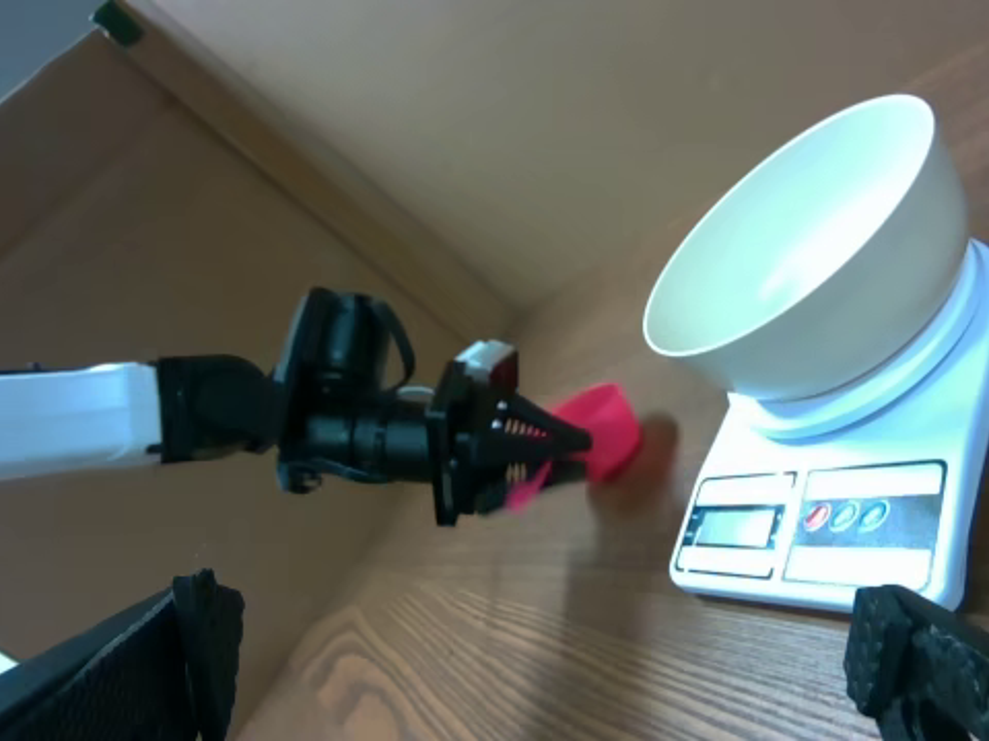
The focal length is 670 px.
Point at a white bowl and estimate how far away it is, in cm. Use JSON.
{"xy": [773, 256], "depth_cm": 40.3}
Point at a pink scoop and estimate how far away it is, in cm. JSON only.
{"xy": [596, 410], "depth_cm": 51.1}
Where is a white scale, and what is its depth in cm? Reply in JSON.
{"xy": [833, 497], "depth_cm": 29.7}
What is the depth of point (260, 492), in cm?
93.0
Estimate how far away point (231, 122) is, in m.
1.018
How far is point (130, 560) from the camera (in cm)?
84.9
